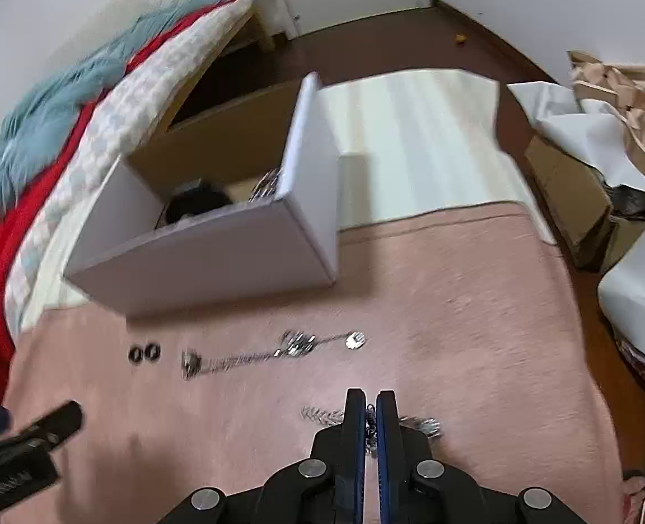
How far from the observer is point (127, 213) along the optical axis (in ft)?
0.845

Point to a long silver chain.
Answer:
(261, 357)

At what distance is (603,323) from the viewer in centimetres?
48.0

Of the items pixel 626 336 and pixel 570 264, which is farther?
pixel 570 264

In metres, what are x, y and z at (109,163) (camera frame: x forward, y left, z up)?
(0.528, 0.393, 0.191)

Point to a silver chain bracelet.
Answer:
(319,413)

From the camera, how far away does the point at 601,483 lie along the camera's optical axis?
88 mm

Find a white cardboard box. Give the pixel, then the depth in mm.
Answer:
(205, 267), 179 mm

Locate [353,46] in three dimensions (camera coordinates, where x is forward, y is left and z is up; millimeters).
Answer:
(1528, -116, 1119)

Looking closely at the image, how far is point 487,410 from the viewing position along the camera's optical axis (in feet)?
0.418

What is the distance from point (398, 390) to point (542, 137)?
2.231 feet

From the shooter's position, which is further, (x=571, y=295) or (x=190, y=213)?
(x=190, y=213)

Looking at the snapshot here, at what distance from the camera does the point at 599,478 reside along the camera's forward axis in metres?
0.090

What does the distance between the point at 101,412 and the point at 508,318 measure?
27.7 cm

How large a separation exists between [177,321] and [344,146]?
17.8 centimetres

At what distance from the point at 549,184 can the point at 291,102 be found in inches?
23.11

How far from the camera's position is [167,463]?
163 millimetres

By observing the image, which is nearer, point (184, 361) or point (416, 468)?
point (416, 468)

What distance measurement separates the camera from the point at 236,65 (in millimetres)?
1937

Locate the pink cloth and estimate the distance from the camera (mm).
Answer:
(485, 323), 150 mm

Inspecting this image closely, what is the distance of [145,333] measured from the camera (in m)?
0.225
